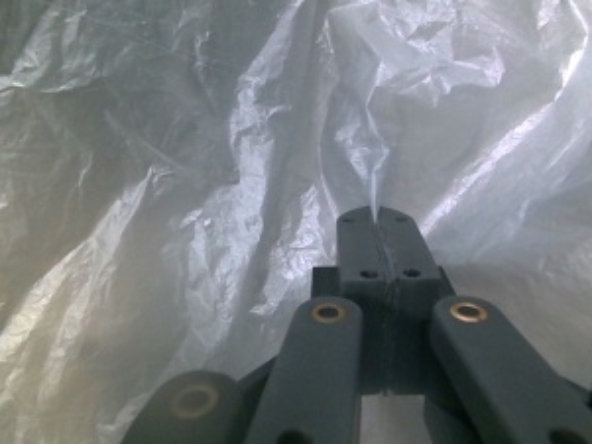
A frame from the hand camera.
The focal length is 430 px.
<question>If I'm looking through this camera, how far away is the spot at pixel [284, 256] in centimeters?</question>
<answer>17.5 cm.</answer>
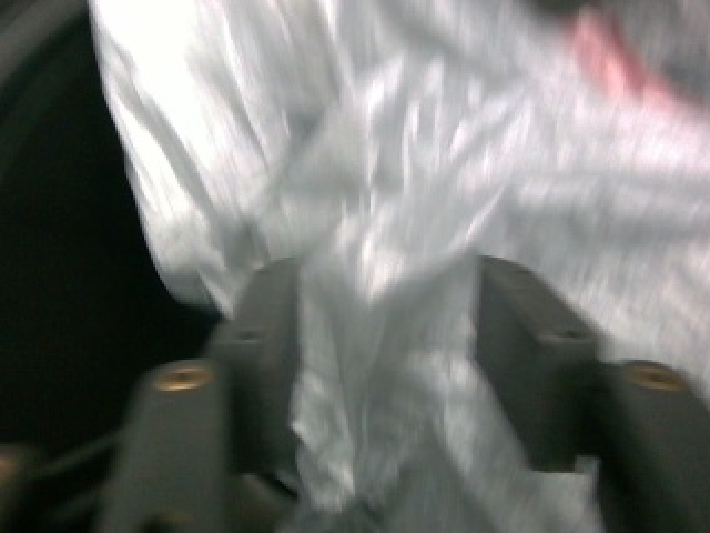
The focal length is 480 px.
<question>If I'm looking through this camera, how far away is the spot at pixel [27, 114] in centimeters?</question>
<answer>16.6 cm.</answer>
